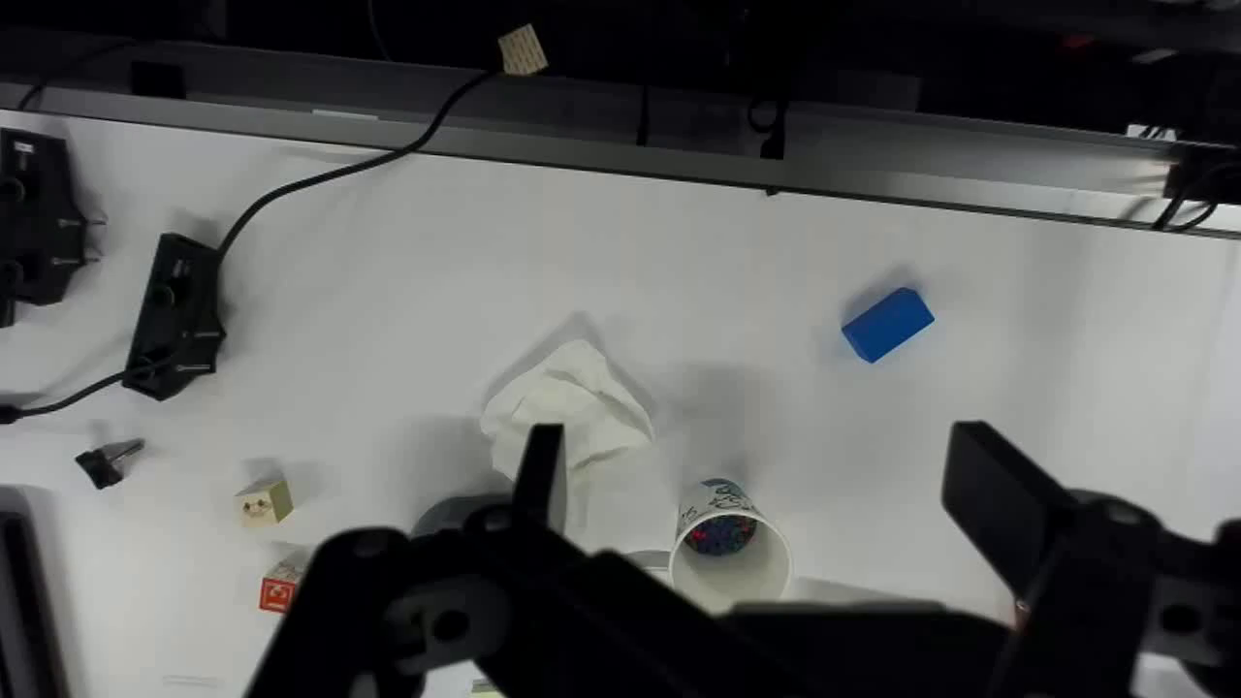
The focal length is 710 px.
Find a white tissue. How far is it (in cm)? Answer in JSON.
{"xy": [566, 394], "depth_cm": 60.9}
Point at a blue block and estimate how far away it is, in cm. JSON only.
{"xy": [898, 316], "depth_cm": 56.9}
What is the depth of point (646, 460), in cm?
62.2
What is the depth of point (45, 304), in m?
0.58
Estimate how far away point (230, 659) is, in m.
0.68
